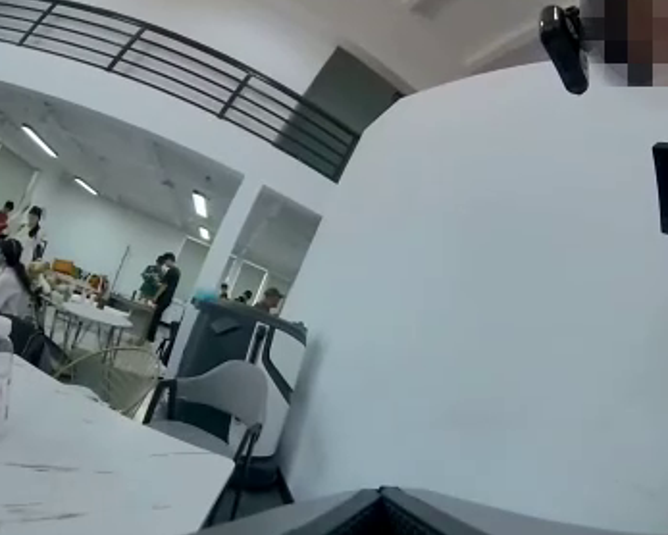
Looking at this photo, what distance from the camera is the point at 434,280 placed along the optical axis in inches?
47.73

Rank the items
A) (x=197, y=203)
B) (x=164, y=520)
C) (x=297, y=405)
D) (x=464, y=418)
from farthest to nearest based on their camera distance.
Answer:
(x=197, y=203) → (x=297, y=405) → (x=464, y=418) → (x=164, y=520)

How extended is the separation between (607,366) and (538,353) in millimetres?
196

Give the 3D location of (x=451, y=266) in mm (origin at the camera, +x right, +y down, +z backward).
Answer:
(482, -17, -1158)

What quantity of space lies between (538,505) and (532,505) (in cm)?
1.6

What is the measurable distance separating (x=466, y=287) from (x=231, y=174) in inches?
114.32

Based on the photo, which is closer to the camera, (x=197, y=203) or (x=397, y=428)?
(x=397, y=428)

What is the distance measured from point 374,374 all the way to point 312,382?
640 mm

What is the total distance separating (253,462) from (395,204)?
5.960 ft

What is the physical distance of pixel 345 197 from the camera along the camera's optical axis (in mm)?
2938

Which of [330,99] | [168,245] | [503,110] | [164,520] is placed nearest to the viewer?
[164,520]

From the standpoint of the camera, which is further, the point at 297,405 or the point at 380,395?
the point at 297,405

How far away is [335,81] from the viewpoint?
12.841ft

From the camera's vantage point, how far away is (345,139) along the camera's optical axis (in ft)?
12.44

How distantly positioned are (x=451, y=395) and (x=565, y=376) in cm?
37.8

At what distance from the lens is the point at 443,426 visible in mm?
798

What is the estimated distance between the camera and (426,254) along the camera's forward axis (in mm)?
1346

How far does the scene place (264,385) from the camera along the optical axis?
132.2 cm

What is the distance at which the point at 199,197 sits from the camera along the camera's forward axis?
163.26 inches

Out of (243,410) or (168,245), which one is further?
(168,245)

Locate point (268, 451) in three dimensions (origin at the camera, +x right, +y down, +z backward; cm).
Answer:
(-42.5, 107.2, -150.2)

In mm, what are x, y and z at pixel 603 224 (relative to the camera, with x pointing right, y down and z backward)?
(759, -173, -654)

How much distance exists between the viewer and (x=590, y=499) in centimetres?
34.8
